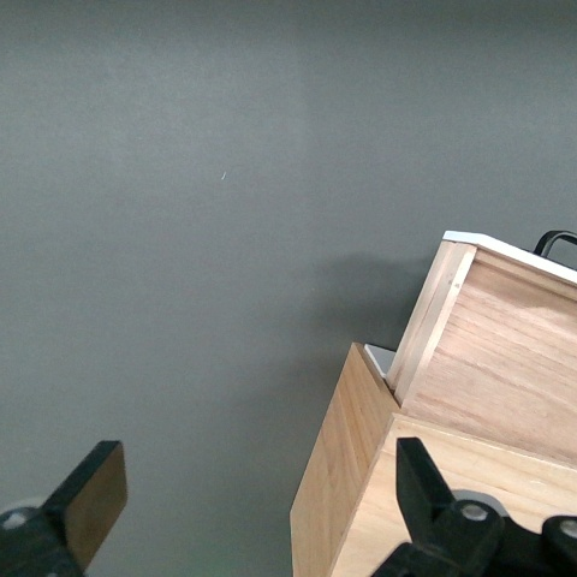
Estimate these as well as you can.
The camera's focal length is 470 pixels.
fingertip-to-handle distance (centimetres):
36.2
